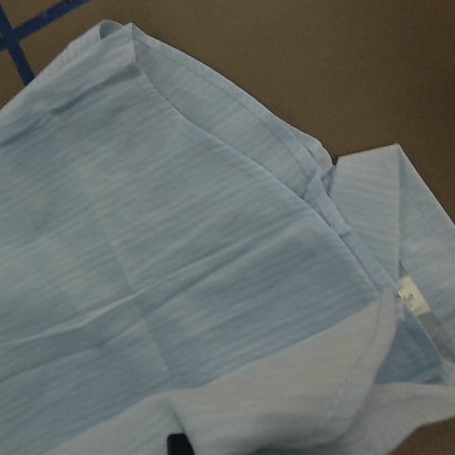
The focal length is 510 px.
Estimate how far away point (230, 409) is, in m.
0.164
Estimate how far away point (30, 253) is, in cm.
37.2
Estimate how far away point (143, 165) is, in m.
0.358
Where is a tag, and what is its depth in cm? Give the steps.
Pixel: (409, 292)
Edge pixels: (400, 279), (423, 314)
Apparent size = √((423 - 400)² + (314 - 279)²) = 42 px
Physical size ≈ 2.6 cm
Depth = focal length · physical size / apparent size = 510 · 2.6 / 42 = 31.6 cm
